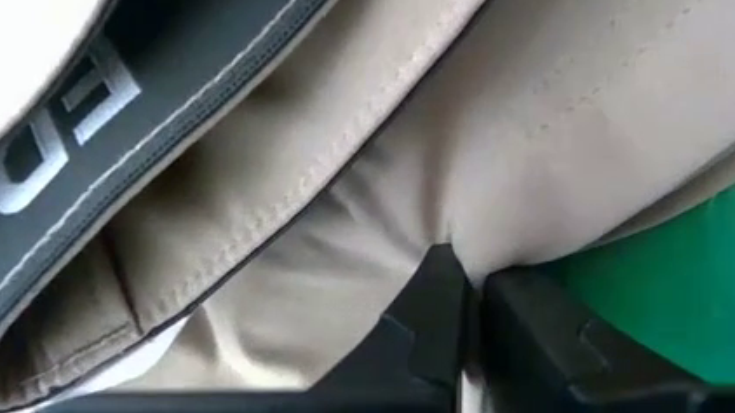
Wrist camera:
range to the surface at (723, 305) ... 10 centimetres
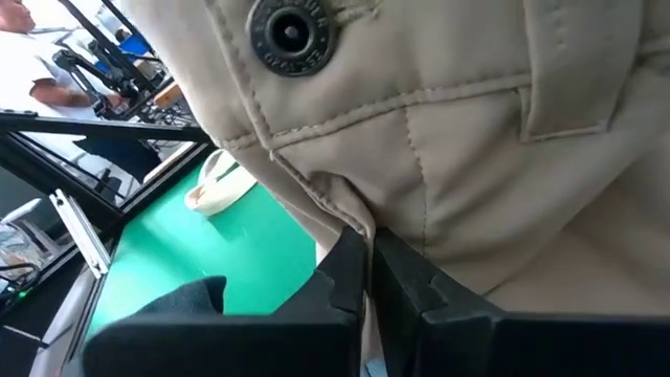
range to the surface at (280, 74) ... 9 centimetres
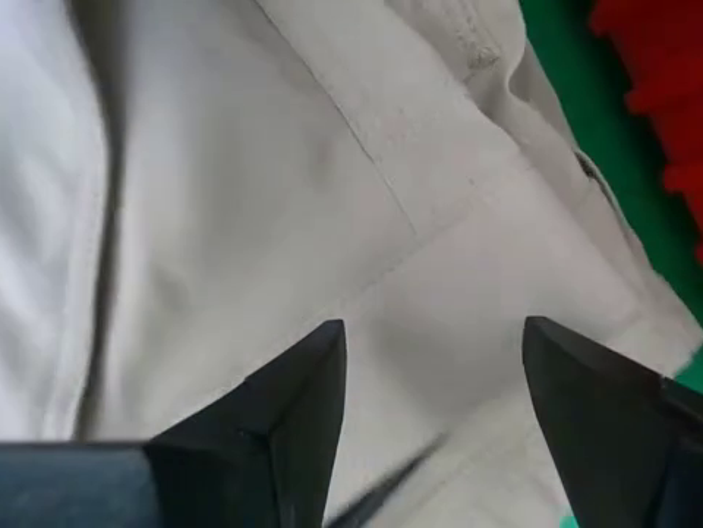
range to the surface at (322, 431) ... 8 centimetres
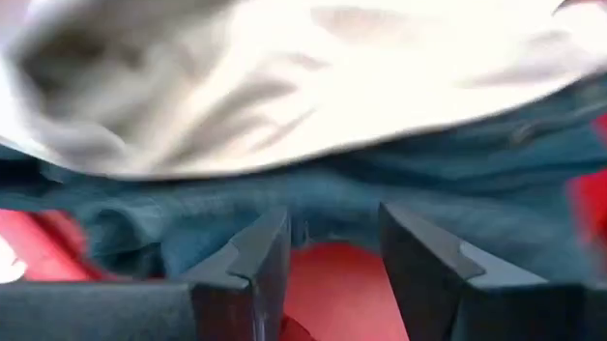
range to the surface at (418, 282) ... 8 centimetres
